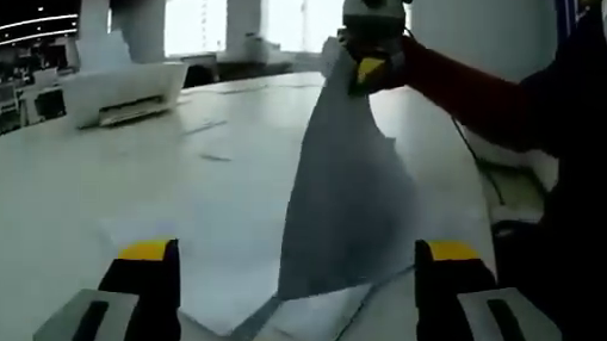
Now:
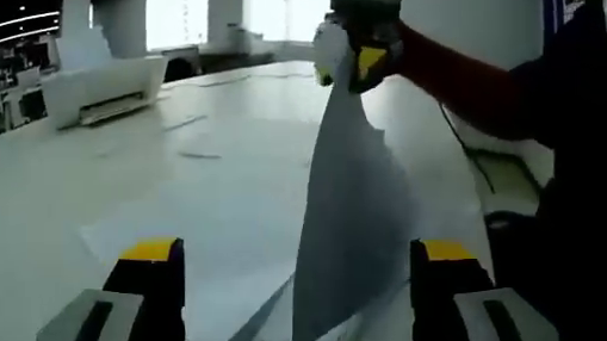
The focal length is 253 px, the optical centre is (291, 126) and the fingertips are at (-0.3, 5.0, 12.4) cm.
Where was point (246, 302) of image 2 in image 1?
[257, 291]
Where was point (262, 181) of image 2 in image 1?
[277, 184]
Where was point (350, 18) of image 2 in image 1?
[358, 33]
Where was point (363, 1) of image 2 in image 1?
[370, 17]
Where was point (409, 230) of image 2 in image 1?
[414, 230]
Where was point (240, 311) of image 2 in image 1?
[248, 301]
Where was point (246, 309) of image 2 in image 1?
[256, 297]
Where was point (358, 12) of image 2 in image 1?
[365, 27]
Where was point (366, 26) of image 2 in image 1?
[372, 40]
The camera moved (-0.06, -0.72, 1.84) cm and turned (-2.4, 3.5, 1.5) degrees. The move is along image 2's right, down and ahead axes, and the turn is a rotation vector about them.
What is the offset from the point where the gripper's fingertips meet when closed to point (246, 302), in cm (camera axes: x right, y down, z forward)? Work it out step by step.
In image 1: (257, 291)
Lens distortion: too large to triangulate
Depth ≈ 14.8 cm
Right of the camera ≈ -3.3 cm
Down from the camera ≈ 12.8 cm
From the fingertips = (right, down, depth) - fingertips = (-3.3, 12.8, 14.8) - (-0.3, 5.0, 12.4) = (-3.0, 7.8, 2.4) cm
If I closed now, would that point be between the fingertips? no
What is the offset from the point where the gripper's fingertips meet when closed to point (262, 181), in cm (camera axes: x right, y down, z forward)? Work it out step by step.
In image 1: (277, 184)
Lens distortion: small
Without the rotation = (277, 184) rotated by (2.4, -3.5, -1.5) degrees = (263, 174)
Parallax in y = 174 - 181 = -7 px, too small to triangulate
Depth ≈ 32.3 cm
Right of the camera ≈ -3.8 cm
Down from the camera ≈ 7.3 cm
From the fingertips = (right, down, depth) - fingertips = (-3.8, 7.3, 32.3) - (-0.3, 5.0, 12.4) = (-3.5, 2.3, 19.9) cm
If I closed now, would that point be between the fingertips? no
